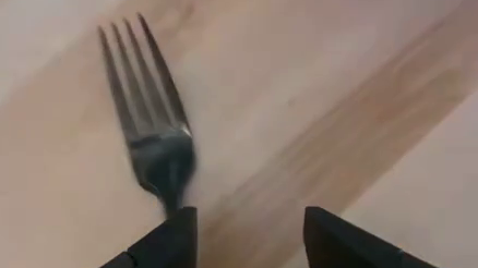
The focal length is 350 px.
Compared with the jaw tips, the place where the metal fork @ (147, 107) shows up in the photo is higher.
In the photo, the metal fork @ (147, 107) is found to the left of the gripper.
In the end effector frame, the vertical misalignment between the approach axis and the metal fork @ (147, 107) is 27mm up.
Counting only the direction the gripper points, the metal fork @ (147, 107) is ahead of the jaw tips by 49mm.
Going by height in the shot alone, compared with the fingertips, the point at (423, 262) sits lower.
